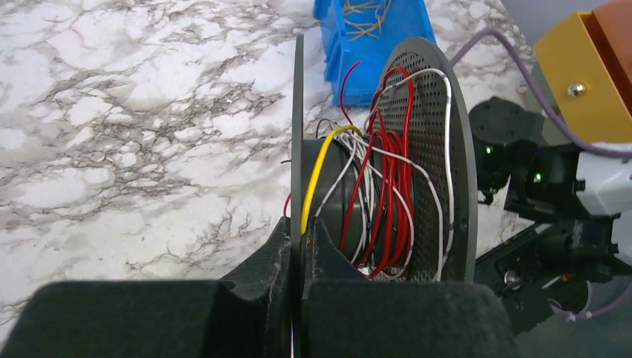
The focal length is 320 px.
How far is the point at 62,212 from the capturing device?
0.42 metres

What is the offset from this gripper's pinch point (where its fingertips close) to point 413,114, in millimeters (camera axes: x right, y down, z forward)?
(54, -53, 12)

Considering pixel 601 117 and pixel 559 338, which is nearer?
pixel 601 117

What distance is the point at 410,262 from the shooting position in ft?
0.50

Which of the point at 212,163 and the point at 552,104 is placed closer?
the point at 212,163

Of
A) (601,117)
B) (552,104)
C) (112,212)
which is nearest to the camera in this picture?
(112,212)

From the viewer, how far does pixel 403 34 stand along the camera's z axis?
0.56 meters

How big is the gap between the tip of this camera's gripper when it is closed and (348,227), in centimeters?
3.0

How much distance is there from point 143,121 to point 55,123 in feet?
0.38

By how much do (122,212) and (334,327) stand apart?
1.612 ft

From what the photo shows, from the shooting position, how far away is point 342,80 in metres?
0.48

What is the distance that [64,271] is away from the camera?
407 millimetres

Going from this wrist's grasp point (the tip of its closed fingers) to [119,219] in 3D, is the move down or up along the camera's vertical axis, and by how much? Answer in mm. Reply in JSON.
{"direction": "down", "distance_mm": 31}

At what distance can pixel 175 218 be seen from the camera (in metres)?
0.45

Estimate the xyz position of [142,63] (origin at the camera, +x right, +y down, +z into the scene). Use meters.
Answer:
(-0.278, -0.188, 0.505)

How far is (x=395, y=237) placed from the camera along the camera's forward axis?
15.7 centimetres

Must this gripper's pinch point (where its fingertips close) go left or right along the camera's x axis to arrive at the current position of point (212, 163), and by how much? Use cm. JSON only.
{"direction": "left", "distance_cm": 15.2}

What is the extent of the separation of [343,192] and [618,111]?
505mm

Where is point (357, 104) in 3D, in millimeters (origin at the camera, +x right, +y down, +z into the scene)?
(63, -129, 530)

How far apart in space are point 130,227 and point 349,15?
1.699ft

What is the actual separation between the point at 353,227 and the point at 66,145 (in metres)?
0.47

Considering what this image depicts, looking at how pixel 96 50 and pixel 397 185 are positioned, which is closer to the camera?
pixel 397 185

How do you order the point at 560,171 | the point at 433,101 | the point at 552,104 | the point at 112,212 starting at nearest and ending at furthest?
the point at 433,101, the point at 560,171, the point at 112,212, the point at 552,104

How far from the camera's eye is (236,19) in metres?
0.56

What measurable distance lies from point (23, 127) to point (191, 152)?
0.23 metres

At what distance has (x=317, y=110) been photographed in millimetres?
544

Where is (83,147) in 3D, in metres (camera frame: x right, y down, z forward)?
(-0.334, -0.050, 0.453)
